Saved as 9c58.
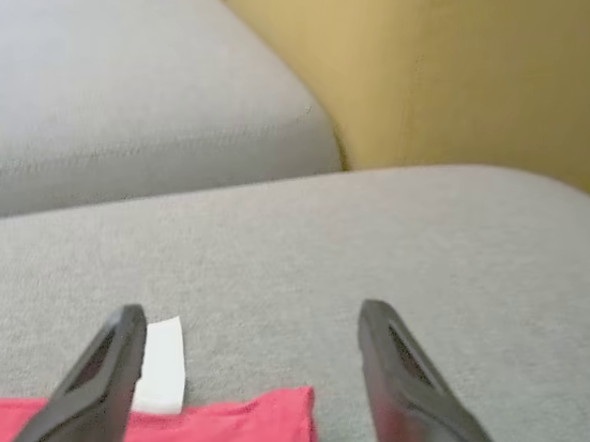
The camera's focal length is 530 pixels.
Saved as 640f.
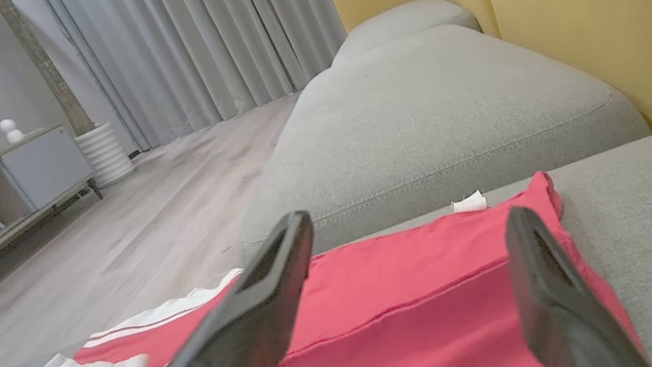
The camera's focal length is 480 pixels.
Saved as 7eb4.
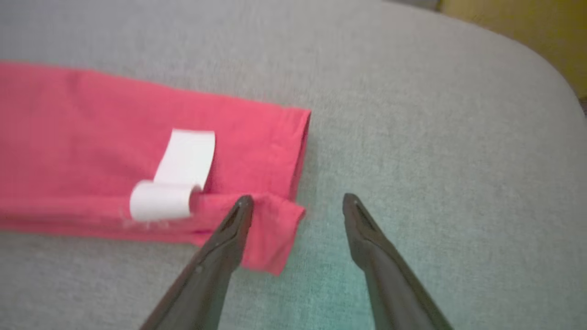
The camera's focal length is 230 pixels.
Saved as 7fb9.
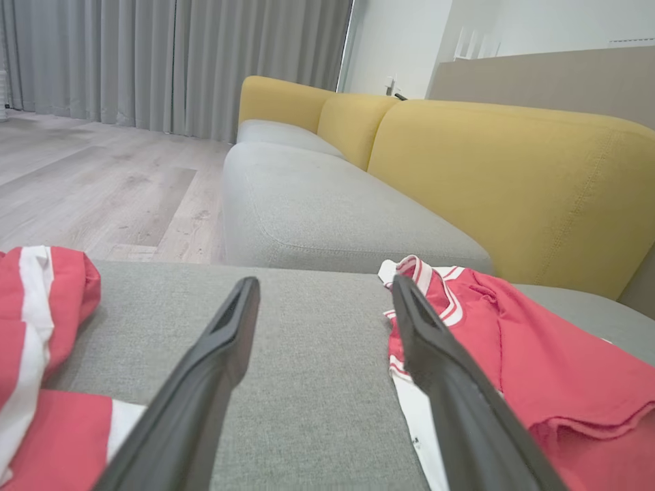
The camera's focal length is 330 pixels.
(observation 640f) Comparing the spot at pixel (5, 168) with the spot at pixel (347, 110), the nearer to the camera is the spot at pixel (347, 110).
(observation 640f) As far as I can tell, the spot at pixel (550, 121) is 549 mm from the camera.
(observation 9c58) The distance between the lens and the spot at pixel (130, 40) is 700 mm.
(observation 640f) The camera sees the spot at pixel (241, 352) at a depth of 79 mm.
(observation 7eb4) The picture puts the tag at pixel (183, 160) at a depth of 126 mm.
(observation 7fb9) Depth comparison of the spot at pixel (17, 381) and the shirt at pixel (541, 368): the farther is the shirt at pixel (541, 368).
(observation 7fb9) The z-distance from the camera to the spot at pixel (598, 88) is 936 mm.
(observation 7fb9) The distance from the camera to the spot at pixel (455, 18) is 1699 mm.
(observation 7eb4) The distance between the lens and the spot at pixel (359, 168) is 151 mm.
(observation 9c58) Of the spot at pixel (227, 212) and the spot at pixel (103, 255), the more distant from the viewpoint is the spot at pixel (227, 212).
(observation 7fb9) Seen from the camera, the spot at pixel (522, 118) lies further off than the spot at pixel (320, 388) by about 616 mm.
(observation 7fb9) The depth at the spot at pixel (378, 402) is 228 mm.
